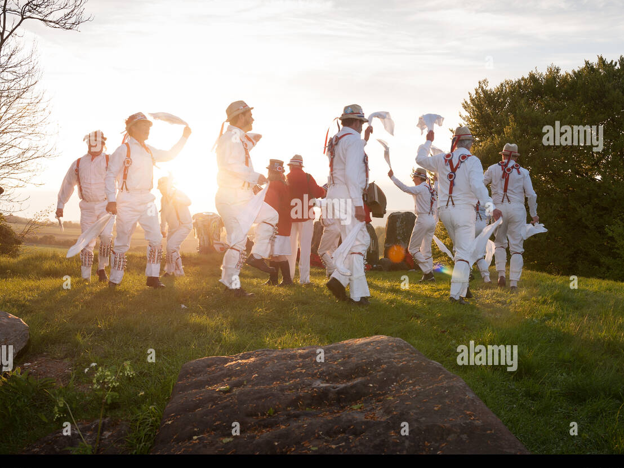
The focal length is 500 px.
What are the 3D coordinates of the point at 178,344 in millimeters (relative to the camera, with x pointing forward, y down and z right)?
(5499, 1215, -1457)

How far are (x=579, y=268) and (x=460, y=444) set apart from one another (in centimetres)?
2350

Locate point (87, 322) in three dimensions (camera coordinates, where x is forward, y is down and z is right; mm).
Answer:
(6187, 1086, -2761)

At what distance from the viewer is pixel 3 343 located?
468 centimetres

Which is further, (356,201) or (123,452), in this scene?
(356,201)

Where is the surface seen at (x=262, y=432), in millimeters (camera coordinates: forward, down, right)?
(3093, 1229, -304)

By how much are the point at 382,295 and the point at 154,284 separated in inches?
159

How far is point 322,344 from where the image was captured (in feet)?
18.8

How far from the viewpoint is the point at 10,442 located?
12.7ft

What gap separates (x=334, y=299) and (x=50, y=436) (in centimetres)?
481

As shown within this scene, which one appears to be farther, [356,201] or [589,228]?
[589,228]

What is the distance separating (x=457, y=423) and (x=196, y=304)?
5.14m

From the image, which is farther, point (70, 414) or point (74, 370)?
point (74, 370)

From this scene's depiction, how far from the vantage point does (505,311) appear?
25.1 feet

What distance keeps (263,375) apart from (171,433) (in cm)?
83

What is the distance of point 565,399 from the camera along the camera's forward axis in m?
4.53

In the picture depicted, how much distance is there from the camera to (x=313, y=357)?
4.14 meters

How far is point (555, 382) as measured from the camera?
4847 mm

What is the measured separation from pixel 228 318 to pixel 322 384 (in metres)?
3.21

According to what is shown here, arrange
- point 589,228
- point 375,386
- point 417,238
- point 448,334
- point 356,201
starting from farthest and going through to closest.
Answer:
point 589,228
point 417,238
point 356,201
point 448,334
point 375,386

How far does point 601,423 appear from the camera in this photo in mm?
4069

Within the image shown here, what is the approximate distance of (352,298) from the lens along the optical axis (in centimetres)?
769

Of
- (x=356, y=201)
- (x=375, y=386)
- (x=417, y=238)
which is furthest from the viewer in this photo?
(x=417, y=238)
